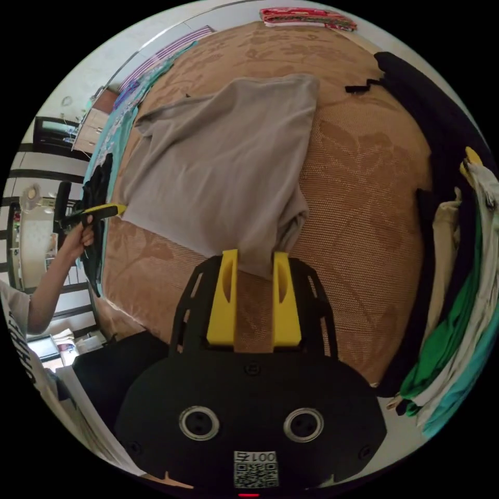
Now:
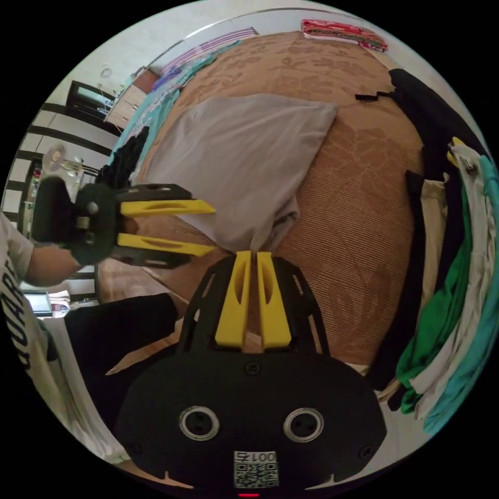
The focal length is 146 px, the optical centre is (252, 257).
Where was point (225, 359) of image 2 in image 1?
on the gripper
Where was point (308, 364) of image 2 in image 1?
on the gripper
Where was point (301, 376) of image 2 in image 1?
on the gripper
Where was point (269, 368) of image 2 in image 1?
on the gripper
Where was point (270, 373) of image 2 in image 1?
on the gripper
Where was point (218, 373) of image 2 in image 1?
on the gripper
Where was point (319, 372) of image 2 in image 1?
on the gripper
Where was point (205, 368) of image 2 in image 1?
on the gripper
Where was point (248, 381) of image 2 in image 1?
on the gripper
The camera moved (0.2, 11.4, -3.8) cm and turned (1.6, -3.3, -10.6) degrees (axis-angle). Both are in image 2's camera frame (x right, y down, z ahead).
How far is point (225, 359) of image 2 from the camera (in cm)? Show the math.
Same point in image 1: it moves with the camera, so can't triangulate
Depth: about 4.8 cm
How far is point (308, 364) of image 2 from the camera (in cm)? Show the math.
Same point in image 1: it moves with the camera, so can't triangulate
Depth: about 4.5 cm
